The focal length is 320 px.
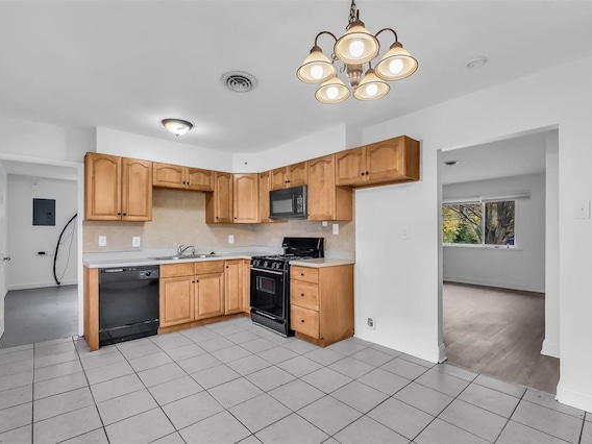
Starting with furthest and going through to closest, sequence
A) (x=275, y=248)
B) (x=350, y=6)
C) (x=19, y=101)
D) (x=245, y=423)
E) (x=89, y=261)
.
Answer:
(x=275, y=248), (x=89, y=261), (x=19, y=101), (x=245, y=423), (x=350, y=6)

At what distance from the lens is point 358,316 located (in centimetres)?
365

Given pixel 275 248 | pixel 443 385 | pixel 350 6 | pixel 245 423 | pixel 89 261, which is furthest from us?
pixel 275 248

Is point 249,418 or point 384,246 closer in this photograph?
point 249,418

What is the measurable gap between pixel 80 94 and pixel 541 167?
6911mm

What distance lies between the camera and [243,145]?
14.7ft

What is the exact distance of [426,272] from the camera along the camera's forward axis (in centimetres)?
303

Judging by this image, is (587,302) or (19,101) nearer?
(587,302)

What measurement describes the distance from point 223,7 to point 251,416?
247 cm

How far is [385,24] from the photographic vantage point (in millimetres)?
1843

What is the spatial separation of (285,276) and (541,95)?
2885mm

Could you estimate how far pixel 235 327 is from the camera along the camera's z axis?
13.3 ft

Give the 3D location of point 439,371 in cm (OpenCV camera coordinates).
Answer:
(125, 131, 275)

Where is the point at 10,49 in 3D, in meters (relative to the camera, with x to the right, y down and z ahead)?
(-1.87, -1.13, 2.16)

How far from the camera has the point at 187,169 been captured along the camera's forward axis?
4.31 metres

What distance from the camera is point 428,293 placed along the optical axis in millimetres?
3011

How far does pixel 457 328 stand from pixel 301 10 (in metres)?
3.88

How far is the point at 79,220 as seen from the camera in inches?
149

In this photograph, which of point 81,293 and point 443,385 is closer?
point 443,385

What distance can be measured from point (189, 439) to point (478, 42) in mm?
3022

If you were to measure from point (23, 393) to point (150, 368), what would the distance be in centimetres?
86

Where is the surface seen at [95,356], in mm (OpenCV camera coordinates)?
(-1943, 1310, 3167)

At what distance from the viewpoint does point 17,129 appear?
3.47 metres
